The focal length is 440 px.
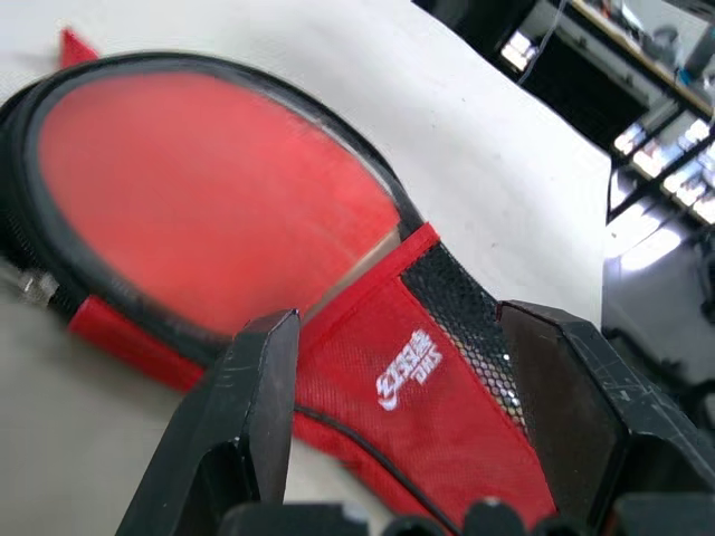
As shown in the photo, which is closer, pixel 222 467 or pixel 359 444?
pixel 222 467

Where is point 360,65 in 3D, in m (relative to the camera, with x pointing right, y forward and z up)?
(0.002, 0.370, 0.173)

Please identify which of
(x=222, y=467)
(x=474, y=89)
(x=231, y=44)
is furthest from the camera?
(x=474, y=89)

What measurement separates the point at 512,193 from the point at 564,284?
8.9cm

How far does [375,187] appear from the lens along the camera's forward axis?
22.5 centimetres

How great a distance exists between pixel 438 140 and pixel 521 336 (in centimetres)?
28.9

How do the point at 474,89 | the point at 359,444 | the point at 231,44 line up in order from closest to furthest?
the point at 359,444 < the point at 231,44 < the point at 474,89

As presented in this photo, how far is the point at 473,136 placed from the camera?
15.48 inches

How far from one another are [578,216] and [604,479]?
0.39m

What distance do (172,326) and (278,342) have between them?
0.05 m

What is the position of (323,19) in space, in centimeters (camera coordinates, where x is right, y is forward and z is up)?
(-3.1, 39.0, 22.4)

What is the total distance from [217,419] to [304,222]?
0.425ft

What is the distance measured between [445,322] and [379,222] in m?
0.06

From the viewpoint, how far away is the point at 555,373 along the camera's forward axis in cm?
7.7

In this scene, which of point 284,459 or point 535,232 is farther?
point 535,232

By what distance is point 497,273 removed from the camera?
11.15 inches

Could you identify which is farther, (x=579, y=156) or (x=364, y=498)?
(x=579, y=156)

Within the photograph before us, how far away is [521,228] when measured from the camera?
13.19 inches

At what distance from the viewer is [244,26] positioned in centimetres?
31.6

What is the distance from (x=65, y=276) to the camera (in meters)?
0.12

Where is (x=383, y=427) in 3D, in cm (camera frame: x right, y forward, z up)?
(0.9, 15.3, -5.5)

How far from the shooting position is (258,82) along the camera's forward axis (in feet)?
0.76

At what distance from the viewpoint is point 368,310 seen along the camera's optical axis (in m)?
0.17
